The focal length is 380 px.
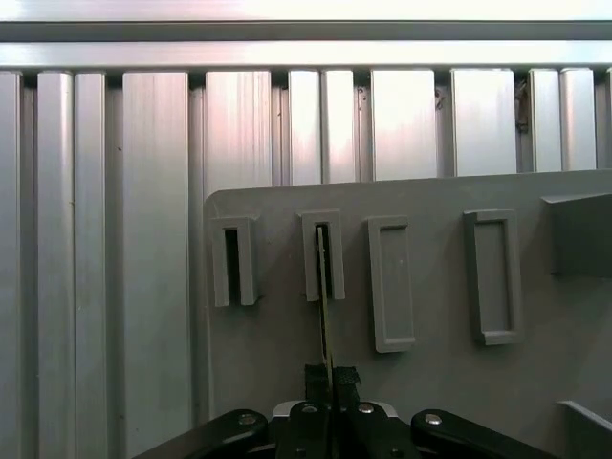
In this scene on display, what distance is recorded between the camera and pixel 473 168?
0.182 metres

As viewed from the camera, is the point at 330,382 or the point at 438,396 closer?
the point at 330,382

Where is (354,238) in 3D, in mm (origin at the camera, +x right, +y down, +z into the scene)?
(22, 2, 170)

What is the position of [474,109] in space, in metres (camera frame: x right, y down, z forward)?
(0.083, -0.061, 0.183)

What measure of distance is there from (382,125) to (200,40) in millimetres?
98

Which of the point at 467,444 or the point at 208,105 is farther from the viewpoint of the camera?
the point at 208,105

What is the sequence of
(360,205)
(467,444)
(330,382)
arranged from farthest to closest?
(360,205), (330,382), (467,444)

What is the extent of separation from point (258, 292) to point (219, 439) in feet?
0.264

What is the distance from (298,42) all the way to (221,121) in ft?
0.176

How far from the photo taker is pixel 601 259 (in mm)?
149

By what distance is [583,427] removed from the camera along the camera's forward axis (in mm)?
162

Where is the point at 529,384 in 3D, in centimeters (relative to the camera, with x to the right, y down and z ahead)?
(10.4, 6.9, 17.3)

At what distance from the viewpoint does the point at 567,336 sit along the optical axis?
174 millimetres

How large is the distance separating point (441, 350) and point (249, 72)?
159 mm

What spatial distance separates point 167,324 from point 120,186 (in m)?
0.070

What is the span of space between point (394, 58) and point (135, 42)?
12.5 centimetres

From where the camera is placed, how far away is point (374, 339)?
0.562 feet

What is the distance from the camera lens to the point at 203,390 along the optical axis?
177 millimetres

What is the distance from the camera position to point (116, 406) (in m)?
0.176

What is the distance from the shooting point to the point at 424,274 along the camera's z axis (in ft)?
0.564

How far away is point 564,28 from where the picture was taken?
18.5 centimetres

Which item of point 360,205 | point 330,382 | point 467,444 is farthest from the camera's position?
point 360,205

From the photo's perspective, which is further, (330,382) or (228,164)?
(228,164)
